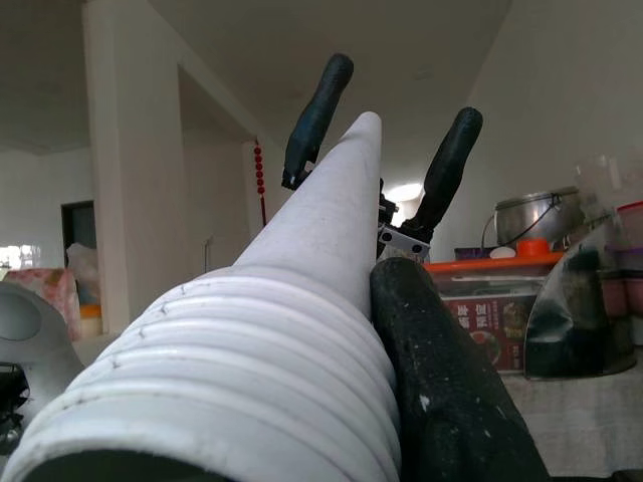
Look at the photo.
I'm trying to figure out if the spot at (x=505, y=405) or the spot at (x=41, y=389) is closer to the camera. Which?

The spot at (x=505, y=405).

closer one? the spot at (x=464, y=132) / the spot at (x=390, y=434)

The spot at (x=390, y=434).

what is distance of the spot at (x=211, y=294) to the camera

7.5 cm.

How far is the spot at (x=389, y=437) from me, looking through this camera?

6.4 cm.

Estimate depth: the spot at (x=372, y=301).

8.3 cm.

